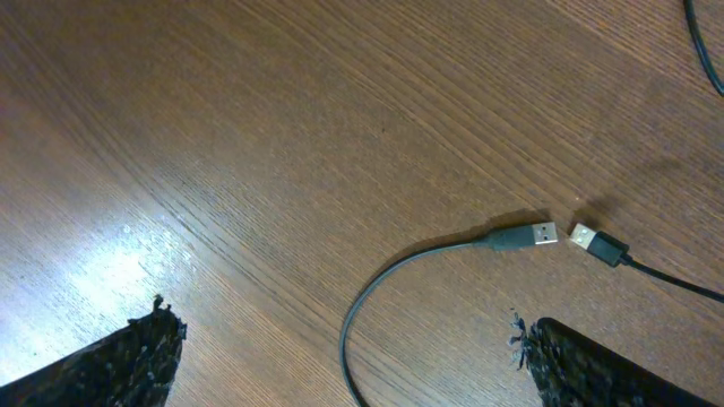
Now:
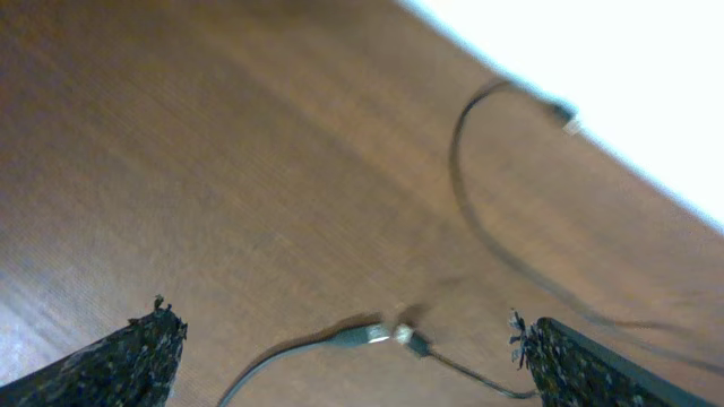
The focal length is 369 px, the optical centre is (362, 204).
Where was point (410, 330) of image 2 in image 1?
[592, 232]
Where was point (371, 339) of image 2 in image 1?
[538, 241]
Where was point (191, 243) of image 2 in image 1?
[311, 128]
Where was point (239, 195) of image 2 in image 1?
[360, 65]
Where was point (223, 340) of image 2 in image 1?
[353, 237]
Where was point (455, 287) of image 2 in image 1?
[668, 174]
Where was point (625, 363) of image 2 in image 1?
on the gripper
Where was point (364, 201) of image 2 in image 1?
[529, 58]
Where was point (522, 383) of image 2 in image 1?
out of view
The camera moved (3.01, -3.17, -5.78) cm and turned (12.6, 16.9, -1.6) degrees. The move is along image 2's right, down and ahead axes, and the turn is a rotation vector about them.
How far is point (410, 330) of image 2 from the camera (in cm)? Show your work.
In image 1: (592, 232)
Lens distortion: small
Corrected for the turn = (592, 232) rotated by (-12.6, -16.9, 1.6) degrees = (465, 313)
Shift in x = 465 − 410 = 55 px
Pixels from centre = 465 − 362 = 103 px
Depth = (focal length × move right − pixels from centre × move ahead) ÷ shift = (369 × 3.01 − 103 × (-5.78)) ÷ 55 = (1110.69 − (-595.34)) ÷ 55 = 1706.03 ÷ 55 = 31.0 cm
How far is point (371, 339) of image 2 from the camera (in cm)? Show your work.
In image 1: (538, 241)
Lens distortion: small
Corrected for the turn = (538, 241) rotated by (-12.6, -16.9, 1.6) degrees = (420, 323)
Shift in x = 420 − 371 = 49 px
Pixels from centre = 420 − 362 = 58 px
Depth = (focal length × move right − pixels from centre × move ahead) ÷ shift = (369 × 3.01 − 58 × (-5.78)) ÷ 49 = (1110.69 − (-335.24)) ÷ 49 = 1445.93 ÷ 49 = 29.5 cm
